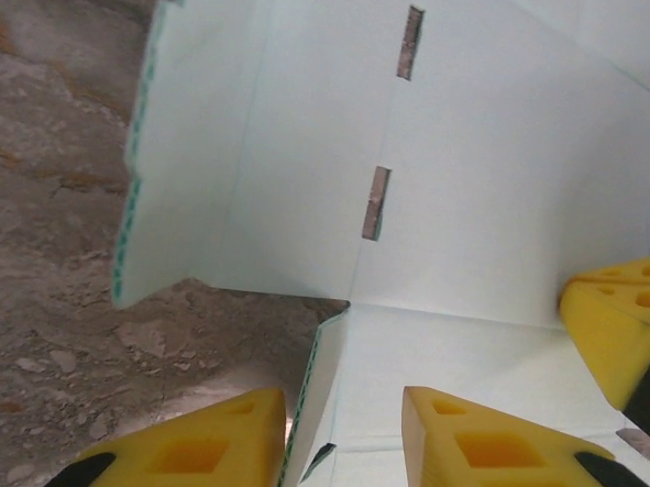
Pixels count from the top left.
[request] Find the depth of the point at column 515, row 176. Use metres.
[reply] 0.139 m
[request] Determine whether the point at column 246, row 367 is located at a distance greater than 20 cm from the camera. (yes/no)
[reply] no
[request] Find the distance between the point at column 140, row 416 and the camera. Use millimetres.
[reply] 98 mm
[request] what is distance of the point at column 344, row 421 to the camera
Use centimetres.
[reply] 12.2 cm
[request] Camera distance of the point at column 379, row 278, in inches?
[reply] 4.8 in
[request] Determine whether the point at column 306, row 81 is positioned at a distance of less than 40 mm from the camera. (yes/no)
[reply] no
